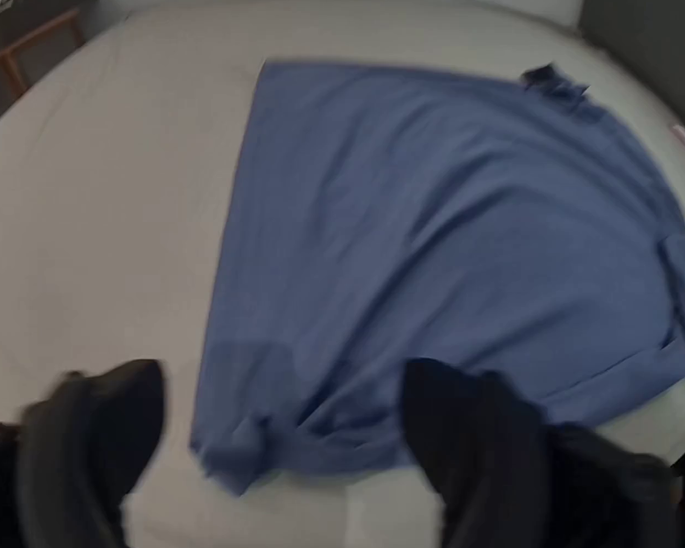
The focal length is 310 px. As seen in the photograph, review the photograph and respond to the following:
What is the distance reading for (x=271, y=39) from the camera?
0.459m

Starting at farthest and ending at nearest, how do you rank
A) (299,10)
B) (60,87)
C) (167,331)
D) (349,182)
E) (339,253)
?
(299,10)
(60,87)
(349,182)
(339,253)
(167,331)

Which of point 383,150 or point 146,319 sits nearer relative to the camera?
point 146,319

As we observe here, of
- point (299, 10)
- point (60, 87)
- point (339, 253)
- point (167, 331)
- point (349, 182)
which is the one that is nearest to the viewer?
point (167, 331)

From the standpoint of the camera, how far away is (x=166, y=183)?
256 mm

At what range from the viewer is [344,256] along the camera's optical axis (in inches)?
9.04

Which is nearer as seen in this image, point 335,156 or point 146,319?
point 146,319

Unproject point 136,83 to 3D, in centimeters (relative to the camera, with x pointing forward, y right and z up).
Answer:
(36.4, -33.0, 30.7)

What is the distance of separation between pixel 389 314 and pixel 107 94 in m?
0.531

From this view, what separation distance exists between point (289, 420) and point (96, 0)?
172.3 cm

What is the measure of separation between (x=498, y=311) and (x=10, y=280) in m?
0.428

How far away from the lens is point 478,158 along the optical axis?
1.006 ft

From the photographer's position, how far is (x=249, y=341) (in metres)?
0.192

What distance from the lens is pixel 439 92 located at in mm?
382

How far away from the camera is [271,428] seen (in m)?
0.166

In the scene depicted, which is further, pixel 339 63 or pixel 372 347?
pixel 339 63

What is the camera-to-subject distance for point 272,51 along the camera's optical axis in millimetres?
425

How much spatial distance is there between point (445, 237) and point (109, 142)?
0.393 m

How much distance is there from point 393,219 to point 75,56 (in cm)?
94.0

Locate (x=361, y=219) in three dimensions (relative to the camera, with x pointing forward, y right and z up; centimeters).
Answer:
(24.7, 1.5, 4.3)

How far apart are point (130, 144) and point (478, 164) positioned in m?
0.396

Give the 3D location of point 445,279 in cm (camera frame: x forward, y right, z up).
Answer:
(22.7, 7.7, -0.6)

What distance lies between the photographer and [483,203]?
0.887 ft
